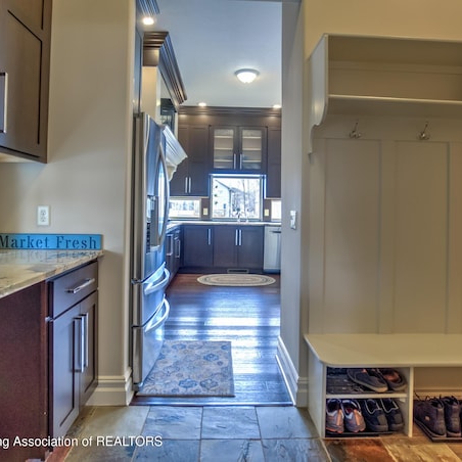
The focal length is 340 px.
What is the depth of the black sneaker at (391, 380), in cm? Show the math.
Edge pixels: (376, 369), (404, 390)
True size parallel to the image plane ≈ 18.4 cm
Apparent size = √((404 - 376)² + (390 - 369)²) = 35 px
Depth = focal length × true size / apparent size = 340 × 18.4 / 35 = 178.7 cm
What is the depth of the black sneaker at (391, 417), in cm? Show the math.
Edge pixels: (388, 398), (398, 431)
True size parallel to the image plane ≈ 18.0 cm
Apparent size = √((398 - 388)² + (431 - 398)²) = 34 px
Depth = focal length × true size / apparent size = 340 × 18.0 / 34 = 180.0 cm
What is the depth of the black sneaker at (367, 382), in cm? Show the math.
Edge pixels: (347, 371), (388, 387)
True size parallel to the image plane ≈ 23.4 cm
Apparent size = √((388 - 347)² + (387 - 371)²) = 44 px
Depth = focal length × true size / apparent size = 340 × 23.4 / 44 = 180.8 cm
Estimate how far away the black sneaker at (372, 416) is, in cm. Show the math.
Edge pixels: (370, 399), (378, 433)
True size parallel to the image plane ≈ 18.0 cm
Apparent size = √((378 - 370)² + (433 - 399)²) = 35 px
Depth = focal length × true size / apparent size = 340 × 18.0 / 35 = 174.9 cm
